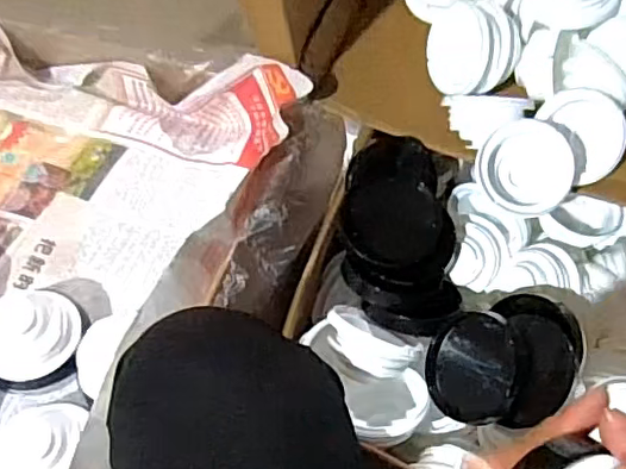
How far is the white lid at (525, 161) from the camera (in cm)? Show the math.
Edges: (474, 166), (576, 166)
Real size ≈ 8.7 cm
Size in pixels = 576 - 474 = 102 px
Focal length ≈ 690 px
Distance = focal length * real size / size in pixels = 690 * 8.7 / 102 = 58.9 cm
